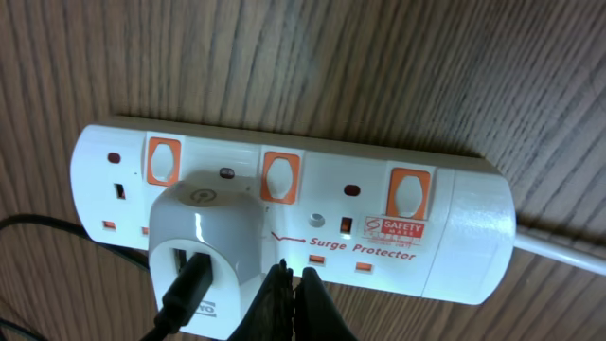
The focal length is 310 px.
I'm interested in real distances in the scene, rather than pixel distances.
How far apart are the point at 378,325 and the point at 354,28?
0.561 ft

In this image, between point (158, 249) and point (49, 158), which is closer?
point (158, 249)

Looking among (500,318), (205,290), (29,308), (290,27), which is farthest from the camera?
(29,308)

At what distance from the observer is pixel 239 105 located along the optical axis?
14.7 centimetres

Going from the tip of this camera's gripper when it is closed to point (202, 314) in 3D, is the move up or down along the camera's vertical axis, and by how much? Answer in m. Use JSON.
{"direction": "down", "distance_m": 0.022}

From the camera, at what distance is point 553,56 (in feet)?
0.395

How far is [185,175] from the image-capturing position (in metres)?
0.139

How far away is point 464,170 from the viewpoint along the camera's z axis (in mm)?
127

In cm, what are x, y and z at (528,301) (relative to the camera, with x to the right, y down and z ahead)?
(12.6, 7.3, 16.8)

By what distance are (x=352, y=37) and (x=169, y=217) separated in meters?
0.102

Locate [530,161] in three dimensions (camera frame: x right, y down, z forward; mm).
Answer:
(105, -3, 138)

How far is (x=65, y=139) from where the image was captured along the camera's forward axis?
171 mm

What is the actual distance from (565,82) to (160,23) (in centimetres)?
17.4

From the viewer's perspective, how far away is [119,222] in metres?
0.156

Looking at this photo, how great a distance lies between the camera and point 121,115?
15.9 centimetres

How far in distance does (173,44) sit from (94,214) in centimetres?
9.4

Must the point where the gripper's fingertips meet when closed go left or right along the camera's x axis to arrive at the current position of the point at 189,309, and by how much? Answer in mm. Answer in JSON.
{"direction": "left", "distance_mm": 35}

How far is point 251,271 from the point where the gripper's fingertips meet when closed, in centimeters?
2.9

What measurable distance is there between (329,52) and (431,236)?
0.296 ft

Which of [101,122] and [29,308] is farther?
[29,308]

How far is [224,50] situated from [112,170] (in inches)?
3.00

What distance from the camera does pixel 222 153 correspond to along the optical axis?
0.135 m

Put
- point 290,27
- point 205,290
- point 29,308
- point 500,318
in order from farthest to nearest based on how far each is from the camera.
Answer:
point 29,308
point 500,318
point 290,27
point 205,290

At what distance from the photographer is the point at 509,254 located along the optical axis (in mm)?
130

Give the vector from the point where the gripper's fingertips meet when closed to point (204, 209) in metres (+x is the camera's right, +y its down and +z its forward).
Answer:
(-0.034, -0.021, 0.013)

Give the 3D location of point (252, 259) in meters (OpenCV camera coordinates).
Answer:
(-0.018, 0.034, 0.116)

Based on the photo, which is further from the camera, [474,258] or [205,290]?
[474,258]
